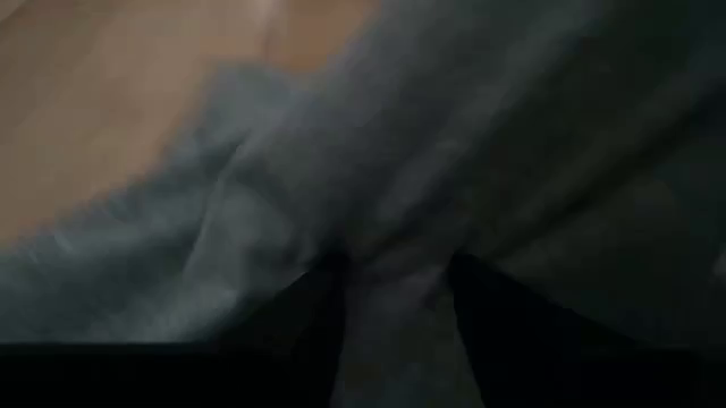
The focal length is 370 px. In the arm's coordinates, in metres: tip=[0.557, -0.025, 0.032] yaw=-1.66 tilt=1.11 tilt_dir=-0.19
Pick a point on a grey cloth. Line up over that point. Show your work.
Grey cloth: pixel (505, 128)
Where the gripper would land: (395, 280)
Error right in the picture: about 0.028 m
Error up in the picture: about 0.036 m
Picture right, in the arm's axes = (cos(yaw), sin(yaw)) = (cos(-1.66), sin(-1.66)) = (-0.089, -0.996)
Picture up, in the arm's axes = (-sin(yaw), cos(yaw)) = (0.996, -0.089)
Move = error right * picture right + error up * picture up = 0.028 * (-0.089, -0.996) + 0.036 * (0.996, -0.089) = (0.033, -0.031) m
Target = tip + move = (0.557, -0.025) + (0.033, -0.031) = (0.590, -0.056) m
Length of the move = sqrt(0.033^2 + (-0.031)^2) = 0.045 m
Lined up already (within 0.02 m)? 0.045 >= 0.02, so no
